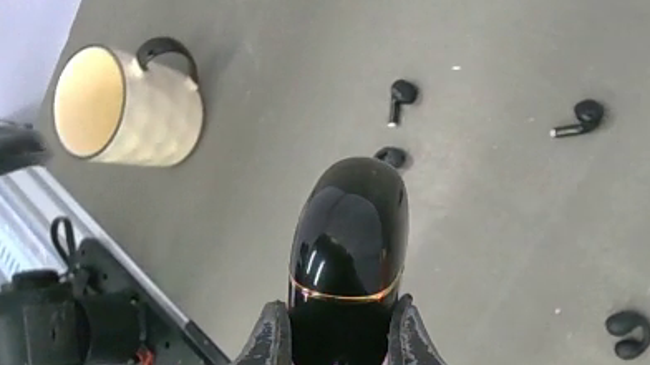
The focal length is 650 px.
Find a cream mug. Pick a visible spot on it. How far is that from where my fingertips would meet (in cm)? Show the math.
Where the fingertips would meet: pixel (348, 316), depth ≈ 14.9 cm
Cream mug: pixel (123, 107), depth ≈ 47.2 cm
Ahead = object depth − fingertip depth = 47.2 − 14.9 = 32.3 cm
Right of the fingertips ≈ -17.2 cm
Down from the fingertips ≈ -10.8 cm
Straight-line distance = √(ahead² + right² + down²) = √(32.3² + (-17.2)² + (-10.8)²) = 38.2 cm
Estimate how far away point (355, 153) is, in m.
0.469
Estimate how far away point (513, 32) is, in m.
0.411
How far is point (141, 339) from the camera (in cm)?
55.9
